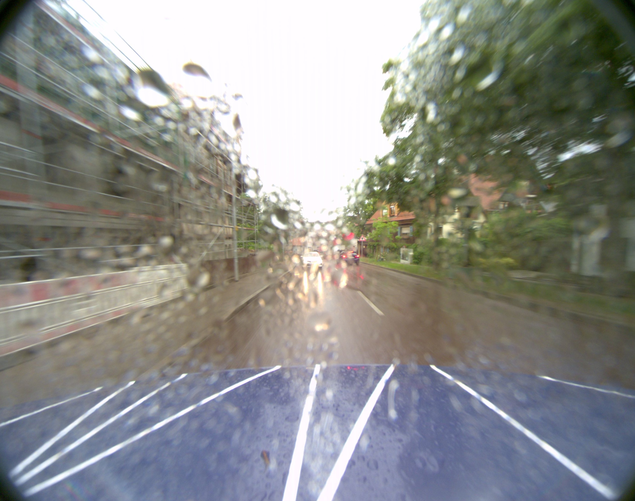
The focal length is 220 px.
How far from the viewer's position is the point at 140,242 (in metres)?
9.91

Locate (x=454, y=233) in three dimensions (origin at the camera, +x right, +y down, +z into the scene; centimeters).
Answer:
(1512, -222, 2478)

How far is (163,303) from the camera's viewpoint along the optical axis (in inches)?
234

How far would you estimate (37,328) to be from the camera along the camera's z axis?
525 centimetres

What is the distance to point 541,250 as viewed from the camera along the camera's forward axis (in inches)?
556

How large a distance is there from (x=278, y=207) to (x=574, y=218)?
3101cm

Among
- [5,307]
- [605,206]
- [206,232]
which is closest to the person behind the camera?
[5,307]

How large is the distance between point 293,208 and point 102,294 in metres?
32.2

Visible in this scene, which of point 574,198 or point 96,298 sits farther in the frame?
point 574,198

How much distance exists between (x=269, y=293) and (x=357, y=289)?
11.5 feet

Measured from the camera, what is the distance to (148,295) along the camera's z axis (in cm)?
539

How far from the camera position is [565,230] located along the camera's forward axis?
1680cm

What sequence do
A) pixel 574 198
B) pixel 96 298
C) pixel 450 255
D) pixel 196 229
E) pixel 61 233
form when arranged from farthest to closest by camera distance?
pixel 450 255, pixel 196 229, pixel 61 233, pixel 574 198, pixel 96 298

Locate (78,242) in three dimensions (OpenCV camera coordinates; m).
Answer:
(-8.01, -0.36, 7.45)

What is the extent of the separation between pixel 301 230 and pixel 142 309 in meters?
30.9

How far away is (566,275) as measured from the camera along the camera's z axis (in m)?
9.98

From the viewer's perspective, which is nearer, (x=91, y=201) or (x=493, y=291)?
(x=493, y=291)

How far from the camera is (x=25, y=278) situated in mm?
7654

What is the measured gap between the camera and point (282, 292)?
8.89m

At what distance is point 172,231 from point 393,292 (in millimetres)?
10098

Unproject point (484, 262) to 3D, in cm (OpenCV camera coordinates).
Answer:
(1089, 61, 1461)

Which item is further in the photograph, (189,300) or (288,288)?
(288,288)

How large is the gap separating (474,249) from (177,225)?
58.6 feet
